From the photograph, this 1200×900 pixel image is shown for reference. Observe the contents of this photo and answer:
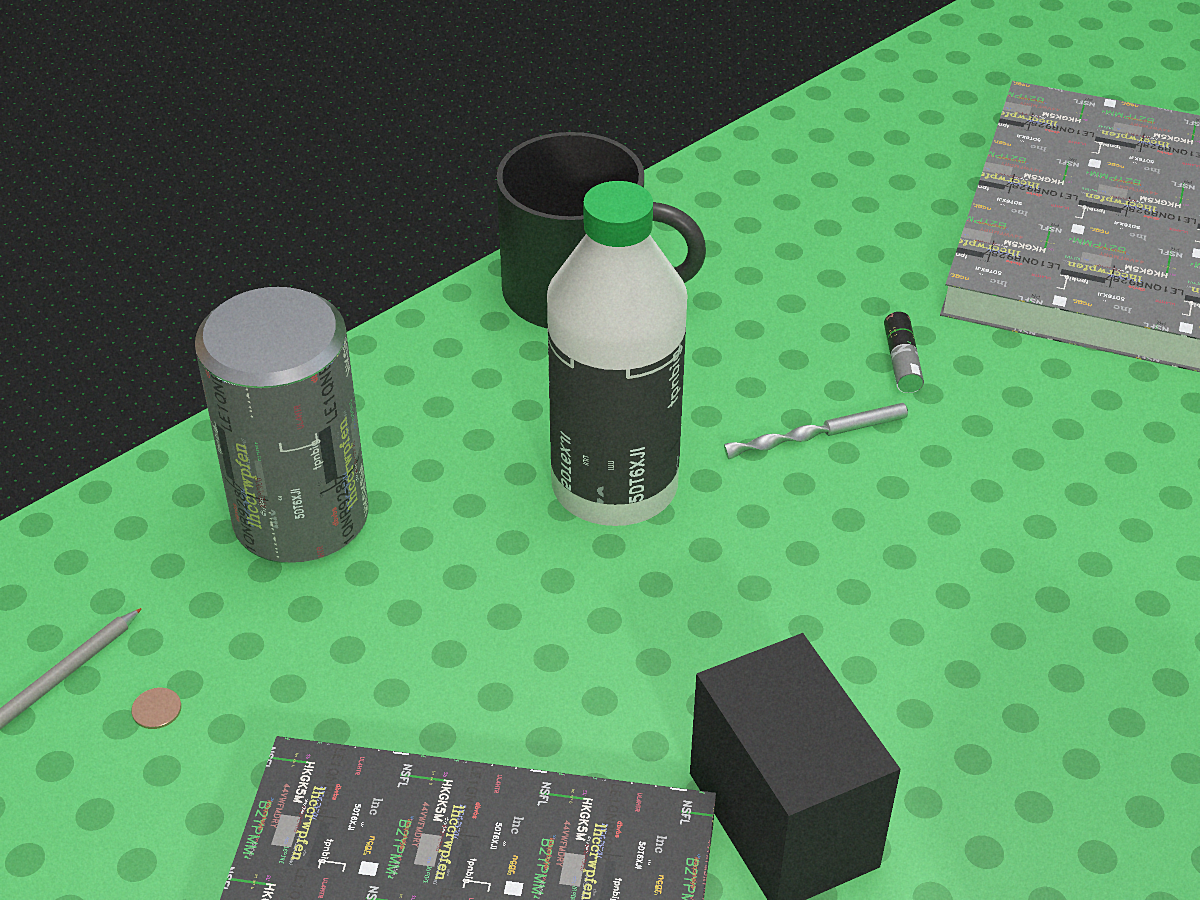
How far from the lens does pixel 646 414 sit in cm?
81.8

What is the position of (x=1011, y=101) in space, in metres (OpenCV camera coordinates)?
(0.251, -0.213, 1.087)

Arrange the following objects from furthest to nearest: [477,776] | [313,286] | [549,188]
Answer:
[313,286] > [549,188] > [477,776]

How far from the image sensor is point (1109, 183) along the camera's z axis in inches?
40.46

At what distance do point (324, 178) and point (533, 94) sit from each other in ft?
1.144

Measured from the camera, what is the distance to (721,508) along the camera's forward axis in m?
0.874

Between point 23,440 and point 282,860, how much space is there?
1.489 metres

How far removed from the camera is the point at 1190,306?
95.0cm

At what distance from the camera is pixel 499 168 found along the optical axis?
0.946 m

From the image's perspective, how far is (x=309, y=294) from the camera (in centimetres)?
80.0

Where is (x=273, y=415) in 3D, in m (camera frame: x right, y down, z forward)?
(-0.142, -0.015, 0.775)

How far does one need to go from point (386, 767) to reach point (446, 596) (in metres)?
0.118

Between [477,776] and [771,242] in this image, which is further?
[771,242]

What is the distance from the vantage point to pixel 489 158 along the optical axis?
2.478m

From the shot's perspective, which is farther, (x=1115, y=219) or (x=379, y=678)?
(x=1115, y=219)

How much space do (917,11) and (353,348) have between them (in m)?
2.003

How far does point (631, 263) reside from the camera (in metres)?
0.774

